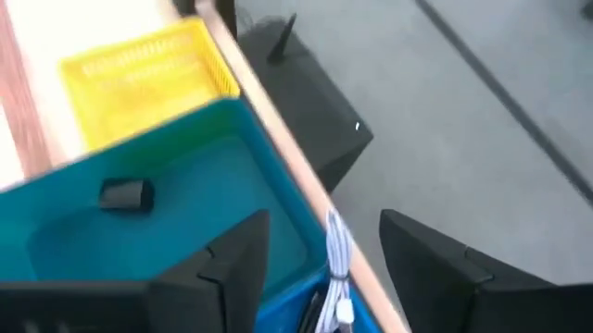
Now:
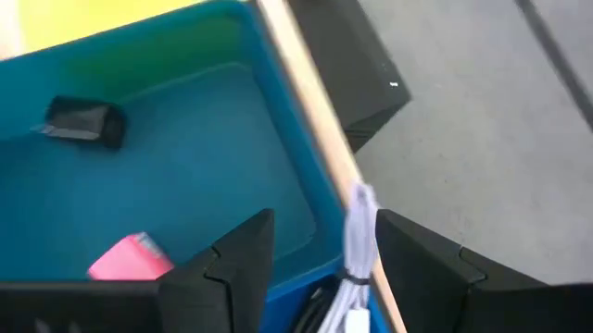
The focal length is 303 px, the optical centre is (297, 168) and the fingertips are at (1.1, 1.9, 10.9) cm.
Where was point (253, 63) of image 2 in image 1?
[244, 134]
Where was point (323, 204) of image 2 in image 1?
[308, 229]
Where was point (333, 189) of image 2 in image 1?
[315, 219]
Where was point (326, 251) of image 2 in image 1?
[316, 262]
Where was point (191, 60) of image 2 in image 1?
[198, 139]
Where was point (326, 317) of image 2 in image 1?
[322, 311]
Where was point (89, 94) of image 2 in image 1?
[125, 174]
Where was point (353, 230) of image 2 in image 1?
[330, 242]
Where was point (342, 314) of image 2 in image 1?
[333, 306]
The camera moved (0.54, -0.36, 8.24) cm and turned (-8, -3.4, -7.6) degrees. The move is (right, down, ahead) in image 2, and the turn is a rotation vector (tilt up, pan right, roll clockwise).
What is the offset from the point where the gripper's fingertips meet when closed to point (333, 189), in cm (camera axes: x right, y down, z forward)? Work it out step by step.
Match in image 1: (315, 219)
Lens distortion: small, but the point shifts too little to triangulate reliably
Estimated depth: about 17.8 cm
Right of the camera = (x - centre x) * depth / focal length = (333 - 297) * 17.8 / 303 = 2.1 cm
Down from the camera = (y - centre y) * depth / focal length = (189 - 168) * 17.8 / 303 = 1.2 cm
Offset = (right, down, depth) - fingertips = (2.1, 1.2, 17.8) - (1.1, 1.9, 10.9) = (1.0, -0.7, 6.9) cm
Between the fingers? no
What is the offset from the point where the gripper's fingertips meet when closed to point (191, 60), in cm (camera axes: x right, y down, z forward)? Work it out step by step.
Match in image 1: (198, 139)
Lens distortion: small
Corrected for the turn = (198, 139) rotated by (8, 3.4, 7.6) degrees = (223, 85)
Disparity in x = 223 - 191 = 32 px
Pixels from centre = 223 - 297 = -74 px
Depth = (focal length * move right - pixels from centre * move ahead) / disparity = (303 * 0.54 - (-74) * 8.24) / 32 = (163.62 - (-609.76)) / 32 = 773.38 / 32 = 24.2 cm
Right of the camera: about -8.6 cm
Down from the camera: about -8.7 cm
Offset = (right, down, depth) - fingertips = (-8.6, -8.7, 24.2) - (1.1, 1.9, 10.9) = (-9.7, -10.6, 13.3) cm
Between the fingers? no
